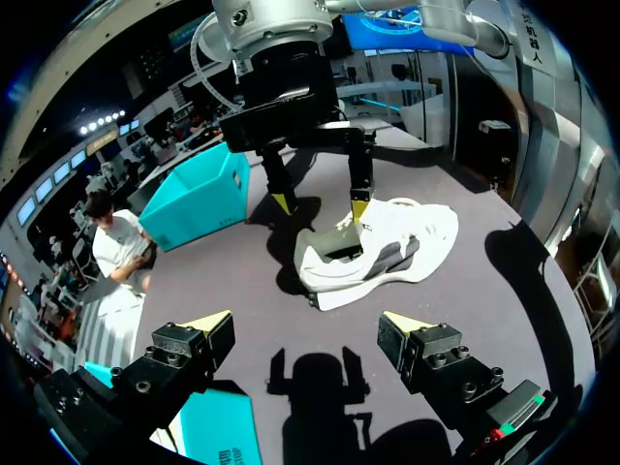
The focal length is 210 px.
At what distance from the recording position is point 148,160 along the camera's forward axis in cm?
413.2

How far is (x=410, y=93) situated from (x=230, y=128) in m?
3.355

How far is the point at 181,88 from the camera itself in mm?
3733

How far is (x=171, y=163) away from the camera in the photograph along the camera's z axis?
1.851 metres

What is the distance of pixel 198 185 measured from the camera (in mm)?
764

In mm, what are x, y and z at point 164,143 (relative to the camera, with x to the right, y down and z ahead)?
(-4075, -2648, 4310)

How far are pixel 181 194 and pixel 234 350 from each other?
679mm

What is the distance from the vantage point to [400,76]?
8.327 feet

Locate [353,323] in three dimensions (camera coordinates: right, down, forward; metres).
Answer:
(0.065, 0.124, 0.273)

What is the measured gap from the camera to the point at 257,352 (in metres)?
0.273

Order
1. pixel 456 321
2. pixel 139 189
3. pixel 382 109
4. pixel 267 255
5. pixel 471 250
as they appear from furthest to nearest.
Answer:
pixel 382 109 > pixel 139 189 > pixel 267 255 > pixel 471 250 > pixel 456 321

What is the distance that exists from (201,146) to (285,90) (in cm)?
213.2

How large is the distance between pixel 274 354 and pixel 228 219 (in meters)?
0.360

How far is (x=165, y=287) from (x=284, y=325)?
0.351 metres

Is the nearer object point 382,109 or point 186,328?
point 186,328

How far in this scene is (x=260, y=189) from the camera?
0.611 metres

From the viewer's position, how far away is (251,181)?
67.4 cm

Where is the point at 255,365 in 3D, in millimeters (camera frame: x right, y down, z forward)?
(-79, 193, 258)

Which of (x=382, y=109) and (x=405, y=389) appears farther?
(x=382, y=109)

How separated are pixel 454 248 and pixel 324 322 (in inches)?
10.41

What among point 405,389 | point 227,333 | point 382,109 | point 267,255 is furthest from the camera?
point 382,109

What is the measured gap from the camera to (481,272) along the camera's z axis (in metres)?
0.253

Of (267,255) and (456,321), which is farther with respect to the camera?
(267,255)
